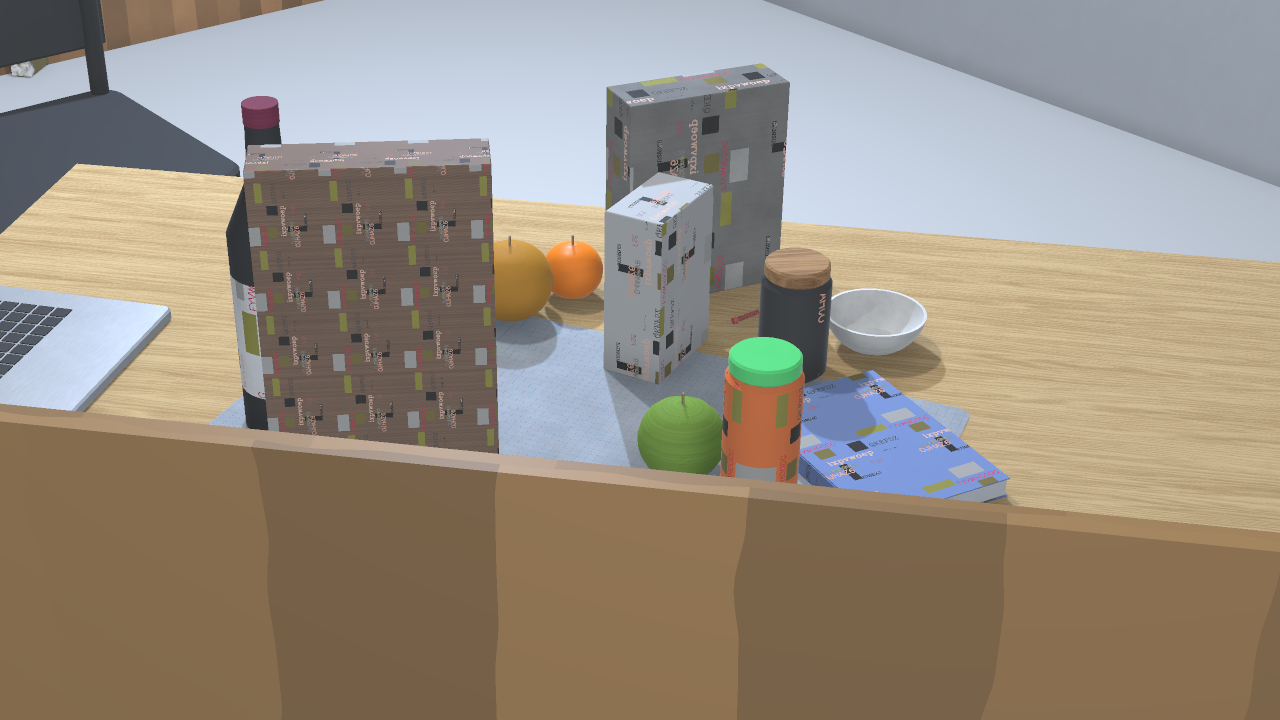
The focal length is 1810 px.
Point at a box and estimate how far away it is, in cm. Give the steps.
Location: (657, 276)
Edge pixels: (652, 382), (660, 173)
Span in pixels = √((660 − 652)² + (382 − 173)²) = 209 px
Actual span ≈ 19.5 cm
Depth = focal length × actual span / span in pixels = 1810 × 19.5 / 209 = 168.9 cm
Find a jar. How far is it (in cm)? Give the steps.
Location: (798, 304)
Edge pixels: (759, 311), (829, 317)
Span in pixels = √((829 − 759)² + (317 − 311)²) = 70 px
Actual span ≈ 6.4 cm
Depth = focal length × actual span / span in pixels = 1810 × 6.4 / 70 = 165.5 cm
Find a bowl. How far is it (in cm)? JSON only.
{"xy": [876, 320], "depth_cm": 179.0}
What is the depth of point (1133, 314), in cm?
183.0
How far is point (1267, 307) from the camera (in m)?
1.848
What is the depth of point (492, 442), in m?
1.507
